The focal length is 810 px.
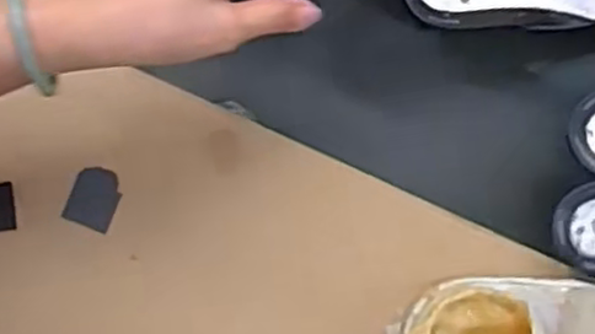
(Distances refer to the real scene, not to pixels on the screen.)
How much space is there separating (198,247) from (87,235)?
7.0 cm

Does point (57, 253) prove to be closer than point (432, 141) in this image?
Yes

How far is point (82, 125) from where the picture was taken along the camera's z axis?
501mm

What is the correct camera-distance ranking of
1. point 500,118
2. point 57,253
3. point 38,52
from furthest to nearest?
point 500,118
point 57,253
point 38,52

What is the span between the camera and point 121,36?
39.0 cm

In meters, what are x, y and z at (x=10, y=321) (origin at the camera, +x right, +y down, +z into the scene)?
(-0.178, 0.096, 0.484)

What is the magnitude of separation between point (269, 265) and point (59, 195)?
0.139m

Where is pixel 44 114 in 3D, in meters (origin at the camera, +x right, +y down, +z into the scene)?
(-0.158, -0.033, 0.498)

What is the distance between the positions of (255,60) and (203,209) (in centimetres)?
12.2

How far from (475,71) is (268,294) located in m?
0.208

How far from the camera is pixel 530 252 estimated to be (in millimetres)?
513

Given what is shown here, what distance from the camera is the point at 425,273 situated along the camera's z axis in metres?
0.501

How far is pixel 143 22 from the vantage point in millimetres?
389

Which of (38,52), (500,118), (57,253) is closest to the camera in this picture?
(38,52)

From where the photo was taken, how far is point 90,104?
0.501 m

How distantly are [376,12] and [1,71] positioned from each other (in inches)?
10.67

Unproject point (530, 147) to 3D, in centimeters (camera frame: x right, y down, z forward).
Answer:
(15.3, -1.2, 56.6)

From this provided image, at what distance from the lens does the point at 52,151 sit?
498mm

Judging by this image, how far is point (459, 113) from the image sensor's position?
572 millimetres

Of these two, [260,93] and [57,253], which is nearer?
[57,253]

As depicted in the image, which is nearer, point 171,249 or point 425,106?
point 171,249

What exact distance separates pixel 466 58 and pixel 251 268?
20.7cm

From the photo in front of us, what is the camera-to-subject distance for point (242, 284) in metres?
0.503
